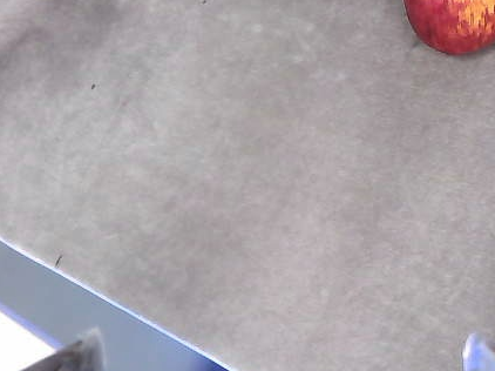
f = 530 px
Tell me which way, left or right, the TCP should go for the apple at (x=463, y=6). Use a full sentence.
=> To center on the apple at (x=463, y=6), the arm must translate right.
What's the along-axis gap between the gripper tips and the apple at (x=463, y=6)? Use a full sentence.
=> The along-axis distance from the fingertips to the apple at (x=463, y=6) works out to 8.7 in.
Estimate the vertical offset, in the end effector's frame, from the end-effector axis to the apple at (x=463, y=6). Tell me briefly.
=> Move the gripper 3.6 in up.
